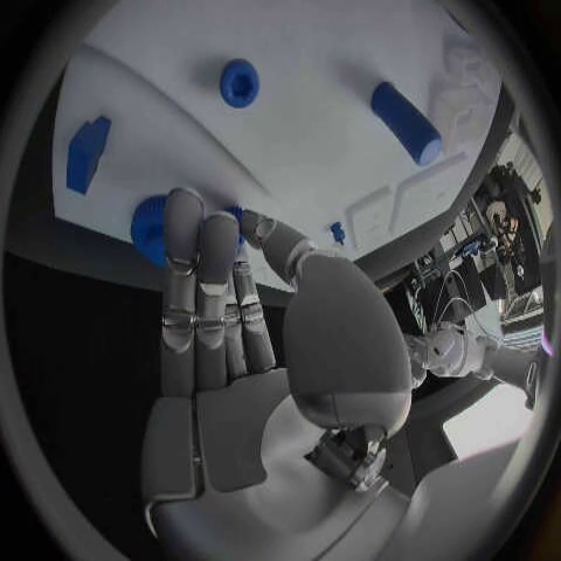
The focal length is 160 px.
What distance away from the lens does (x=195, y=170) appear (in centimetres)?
8.0

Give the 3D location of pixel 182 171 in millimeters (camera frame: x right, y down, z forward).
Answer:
(-57, -53, 77)

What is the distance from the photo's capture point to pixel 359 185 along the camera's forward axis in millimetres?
122

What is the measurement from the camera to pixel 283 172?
9.0 centimetres

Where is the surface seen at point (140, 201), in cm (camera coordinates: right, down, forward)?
(-9.4, -4.3, 7.9)

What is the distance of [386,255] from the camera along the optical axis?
34.0 centimetres

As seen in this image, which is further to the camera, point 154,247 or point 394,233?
point 394,233

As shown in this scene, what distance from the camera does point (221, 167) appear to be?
0.085m

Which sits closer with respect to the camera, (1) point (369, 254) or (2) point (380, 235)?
(2) point (380, 235)

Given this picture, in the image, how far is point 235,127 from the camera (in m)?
0.060

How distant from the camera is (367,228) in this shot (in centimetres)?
17.9

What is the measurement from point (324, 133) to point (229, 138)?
0.171 ft

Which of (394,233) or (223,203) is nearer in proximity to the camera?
(223,203)

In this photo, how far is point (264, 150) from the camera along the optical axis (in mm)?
74

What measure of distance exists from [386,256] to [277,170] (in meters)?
0.390

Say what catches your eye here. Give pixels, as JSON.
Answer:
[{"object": "blue hex-socket knob", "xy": [239, 82]}, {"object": "blue block", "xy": [84, 153]}, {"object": "blue cylinder", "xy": [407, 120]}]

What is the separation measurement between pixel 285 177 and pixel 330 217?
0.081 m

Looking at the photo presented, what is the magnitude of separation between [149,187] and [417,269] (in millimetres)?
1368
